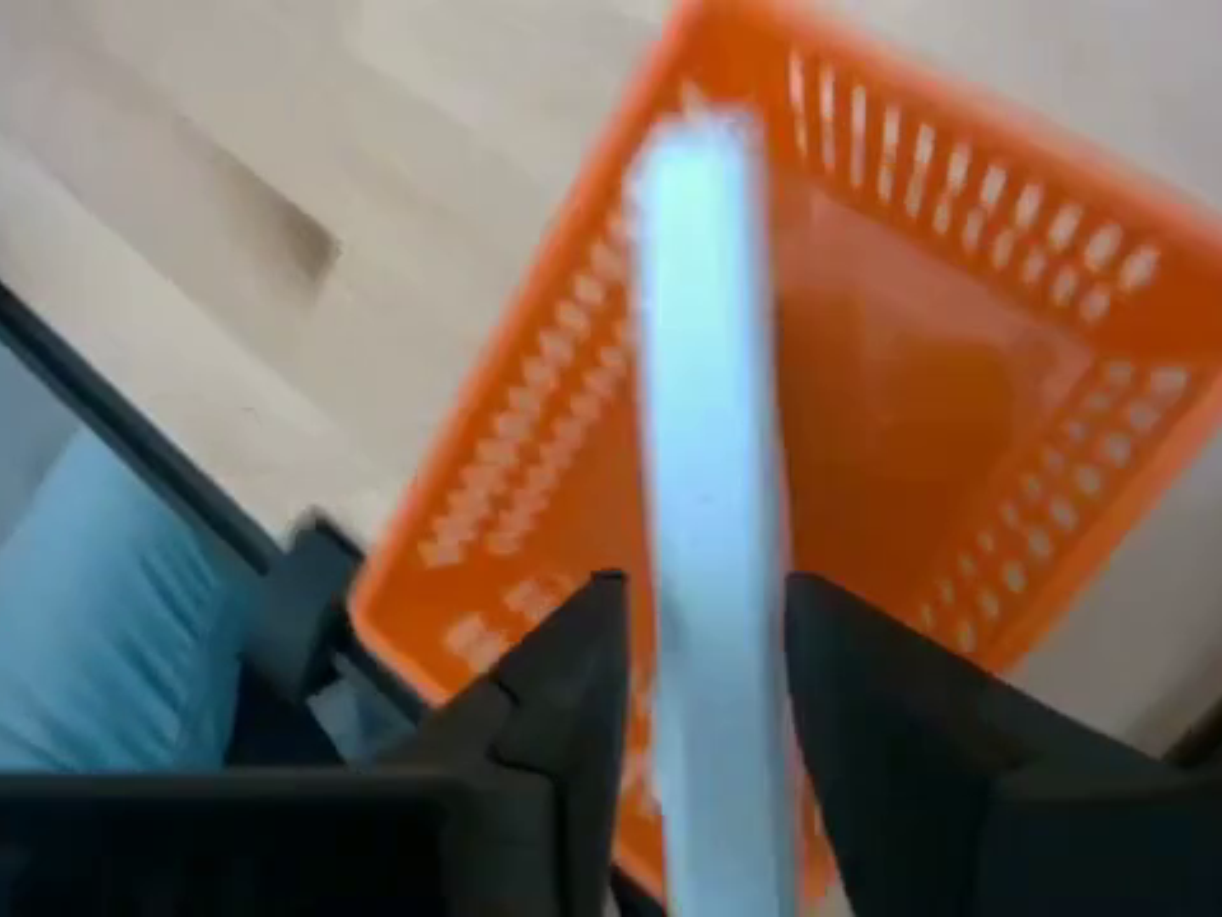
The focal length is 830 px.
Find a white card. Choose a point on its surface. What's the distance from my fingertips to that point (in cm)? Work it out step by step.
Where the fingertips would meet: at (703, 604), depth ≈ 10.9 cm
White card: at (696, 332), depth ≈ 11.2 cm
Ahead = object depth − fingertip depth = 11.2 − 10.9 = 0.3 cm
Right of the fingertips ≈ -0.1 cm
Down from the fingertips ≈ -3.6 cm
Total distance = √(ahead² + right² + down²) = √(0.3² + (-0.1)² + (-3.6)²) = 3.6 cm
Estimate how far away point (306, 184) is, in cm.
24.5
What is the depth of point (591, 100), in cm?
21.4
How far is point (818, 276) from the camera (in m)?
0.197
